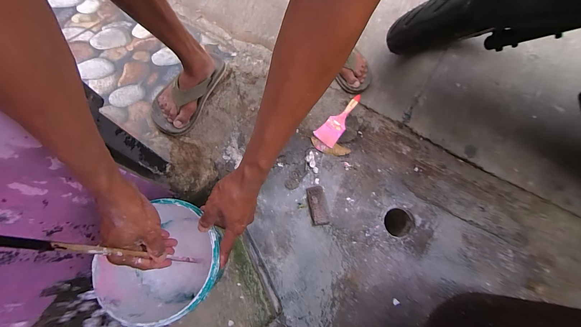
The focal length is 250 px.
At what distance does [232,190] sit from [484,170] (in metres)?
0.743

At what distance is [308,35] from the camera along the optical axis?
190 millimetres

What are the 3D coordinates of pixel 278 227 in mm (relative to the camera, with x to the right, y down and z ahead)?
(-34, 177, 684)

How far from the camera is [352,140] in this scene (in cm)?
75.5

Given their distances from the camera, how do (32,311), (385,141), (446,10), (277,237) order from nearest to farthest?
(32,311), (446,10), (277,237), (385,141)

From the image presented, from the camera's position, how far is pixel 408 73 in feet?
2.612

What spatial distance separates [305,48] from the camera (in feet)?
0.638

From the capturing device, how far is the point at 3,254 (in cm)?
28.0

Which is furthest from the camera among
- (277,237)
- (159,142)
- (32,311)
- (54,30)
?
(277,237)

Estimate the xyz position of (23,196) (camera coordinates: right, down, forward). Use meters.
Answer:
(-0.289, 0.036, 0.266)

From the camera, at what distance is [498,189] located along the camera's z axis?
0.707 m

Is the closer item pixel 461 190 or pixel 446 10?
pixel 446 10

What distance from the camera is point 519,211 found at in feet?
2.320

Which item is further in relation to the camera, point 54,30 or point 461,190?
point 461,190

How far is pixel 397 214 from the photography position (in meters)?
0.752

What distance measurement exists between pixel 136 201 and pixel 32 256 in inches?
6.74

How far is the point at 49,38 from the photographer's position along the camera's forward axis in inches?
7.33

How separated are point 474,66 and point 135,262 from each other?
1055 mm

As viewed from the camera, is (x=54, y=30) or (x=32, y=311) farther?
(x=32, y=311)

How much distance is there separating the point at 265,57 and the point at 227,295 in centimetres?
67.0

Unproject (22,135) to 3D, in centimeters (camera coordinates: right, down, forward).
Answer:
(-25.6, -2.7, 23.4)

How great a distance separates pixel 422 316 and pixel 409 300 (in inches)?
1.68

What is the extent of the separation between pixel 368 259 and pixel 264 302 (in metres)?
0.319
